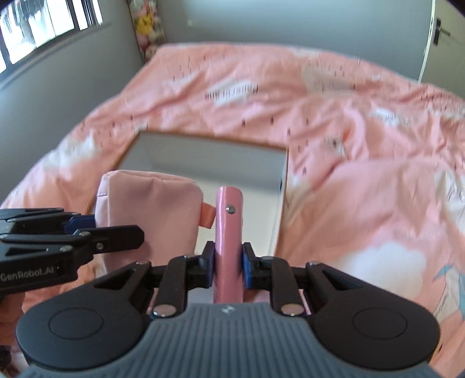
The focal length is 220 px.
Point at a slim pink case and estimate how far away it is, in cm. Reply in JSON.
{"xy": [229, 232], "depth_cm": 13.4}
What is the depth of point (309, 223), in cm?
35.7
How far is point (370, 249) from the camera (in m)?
0.269
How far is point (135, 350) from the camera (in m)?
0.037
